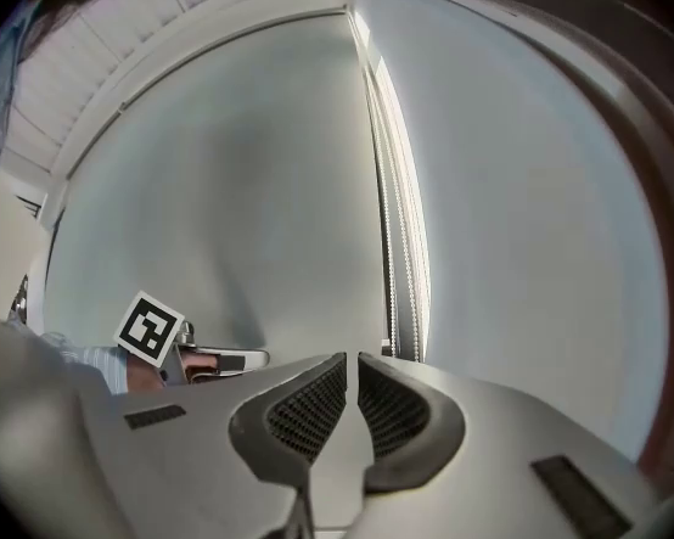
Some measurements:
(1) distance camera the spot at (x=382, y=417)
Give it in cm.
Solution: The depth is 7.5 centimeters.
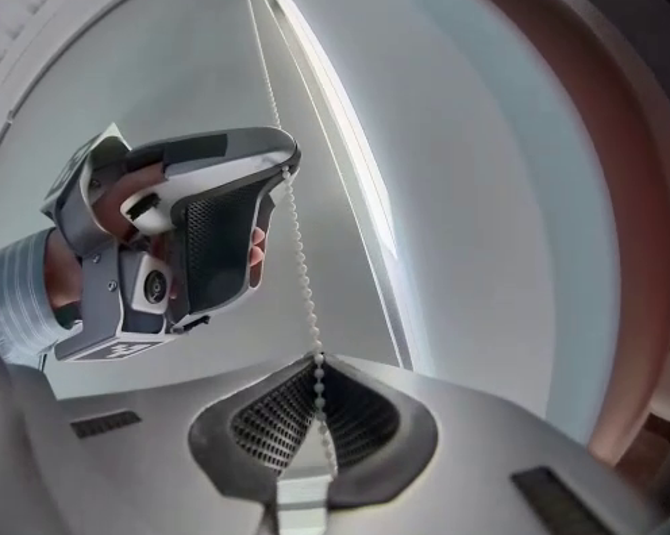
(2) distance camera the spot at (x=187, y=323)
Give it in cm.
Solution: The depth is 11.5 centimeters.
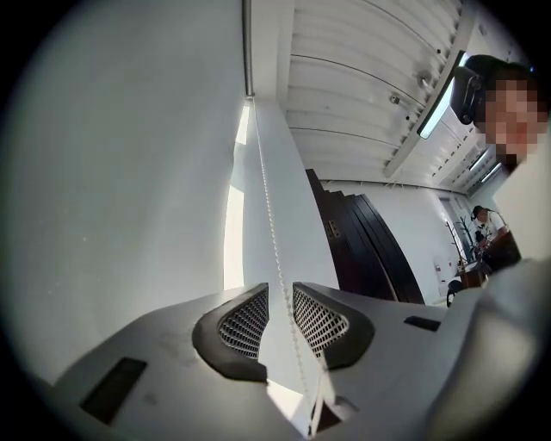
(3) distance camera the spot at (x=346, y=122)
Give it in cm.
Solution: The depth is 122.7 centimeters.
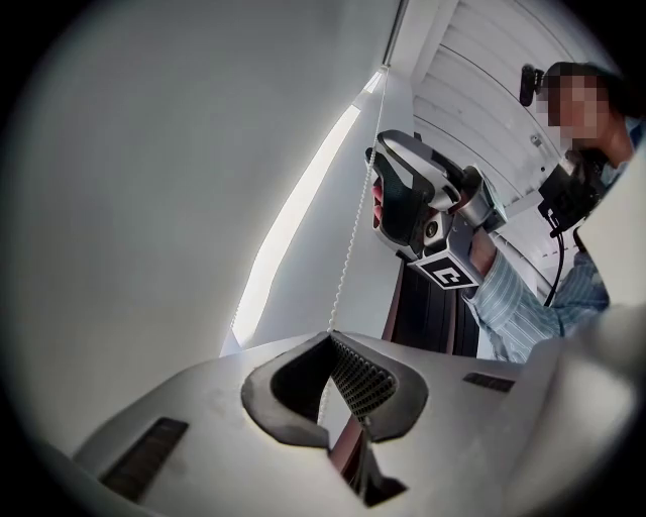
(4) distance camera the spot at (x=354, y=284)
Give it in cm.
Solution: The depth is 22.4 centimeters.
